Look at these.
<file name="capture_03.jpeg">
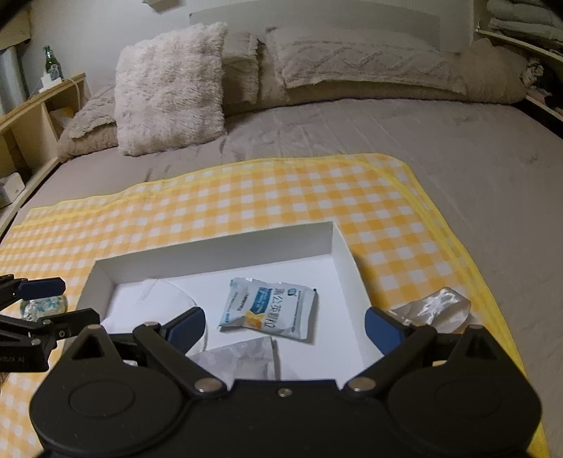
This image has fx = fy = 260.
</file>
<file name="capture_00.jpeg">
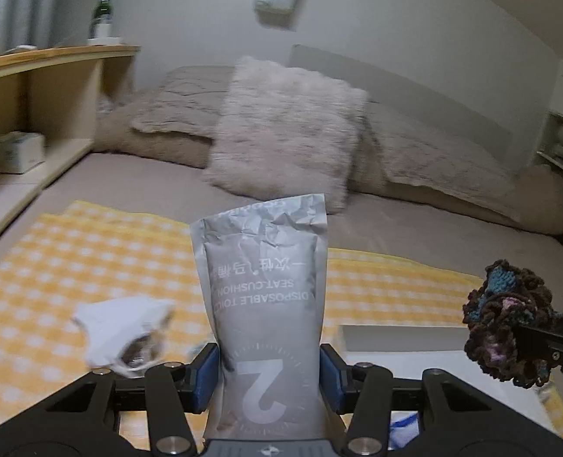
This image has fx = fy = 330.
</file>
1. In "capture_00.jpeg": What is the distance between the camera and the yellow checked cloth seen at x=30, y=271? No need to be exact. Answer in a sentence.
Along the camera's viewing axis, the yellow checked cloth seen at x=30, y=271 is 37 centimeters out.
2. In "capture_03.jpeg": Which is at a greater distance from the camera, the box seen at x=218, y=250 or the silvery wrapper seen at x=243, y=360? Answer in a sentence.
Between the silvery wrapper seen at x=243, y=360 and the box seen at x=218, y=250, the one that lies farther from the camera is the box.
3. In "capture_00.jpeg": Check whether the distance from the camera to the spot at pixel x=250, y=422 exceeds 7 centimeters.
yes
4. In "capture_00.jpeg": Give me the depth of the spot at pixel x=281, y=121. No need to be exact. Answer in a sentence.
From the lens, the spot at pixel x=281, y=121 is about 75 centimeters away.
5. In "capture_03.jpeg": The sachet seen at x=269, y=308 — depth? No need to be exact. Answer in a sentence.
The distance between the lens and the sachet seen at x=269, y=308 is 26 centimeters.
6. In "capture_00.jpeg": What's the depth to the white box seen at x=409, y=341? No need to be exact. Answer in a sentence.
The distance from the camera to the white box seen at x=409, y=341 comes out to 43 centimeters.
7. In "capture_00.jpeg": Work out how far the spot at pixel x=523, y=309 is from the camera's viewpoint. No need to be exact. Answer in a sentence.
In camera coordinates, the spot at pixel x=523, y=309 has a depth of 15 centimeters.
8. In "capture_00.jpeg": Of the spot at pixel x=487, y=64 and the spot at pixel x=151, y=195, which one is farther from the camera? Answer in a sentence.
Of the spot at pixel x=151, y=195 and the spot at pixel x=487, y=64, the more remote from the camera is the spot at pixel x=487, y=64.
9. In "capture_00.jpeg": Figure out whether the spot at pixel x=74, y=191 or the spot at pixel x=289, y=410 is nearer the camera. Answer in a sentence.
Between the spot at pixel x=289, y=410 and the spot at pixel x=74, y=191, the lens is nearest to the spot at pixel x=289, y=410.
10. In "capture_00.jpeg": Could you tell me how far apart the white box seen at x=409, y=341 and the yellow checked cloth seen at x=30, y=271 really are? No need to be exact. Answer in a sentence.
Taking depth into account, the white box seen at x=409, y=341 and the yellow checked cloth seen at x=30, y=271 are 57 centimeters apart.
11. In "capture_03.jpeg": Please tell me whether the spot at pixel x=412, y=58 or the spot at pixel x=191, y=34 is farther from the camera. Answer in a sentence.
Of the pair the spot at pixel x=412, y=58 and the spot at pixel x=191, y=34, the one farther out is the spot at pixel x=412, y=58.
